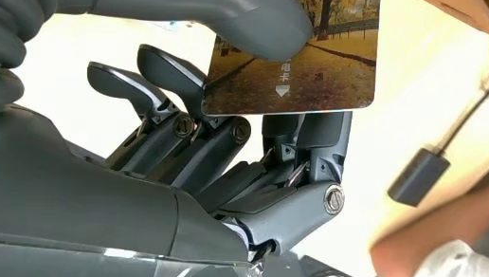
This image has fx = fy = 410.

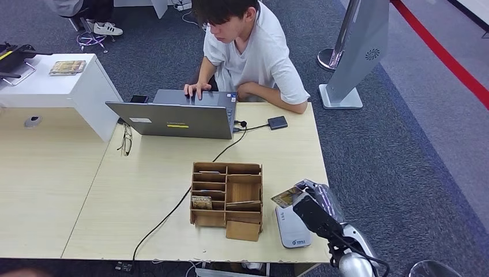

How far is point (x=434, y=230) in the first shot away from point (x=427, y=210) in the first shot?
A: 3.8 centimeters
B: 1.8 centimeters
A
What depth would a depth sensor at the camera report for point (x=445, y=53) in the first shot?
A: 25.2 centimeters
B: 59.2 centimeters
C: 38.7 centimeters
C
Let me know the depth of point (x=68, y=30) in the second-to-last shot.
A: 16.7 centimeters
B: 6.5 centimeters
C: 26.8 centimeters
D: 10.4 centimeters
C
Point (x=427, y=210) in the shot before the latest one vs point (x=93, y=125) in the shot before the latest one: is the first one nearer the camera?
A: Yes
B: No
B
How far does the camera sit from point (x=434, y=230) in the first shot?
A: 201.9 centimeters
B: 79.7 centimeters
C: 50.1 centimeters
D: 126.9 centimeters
C
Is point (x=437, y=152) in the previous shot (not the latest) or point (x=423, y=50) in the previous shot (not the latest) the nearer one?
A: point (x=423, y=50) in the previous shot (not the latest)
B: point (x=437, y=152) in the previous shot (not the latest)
A
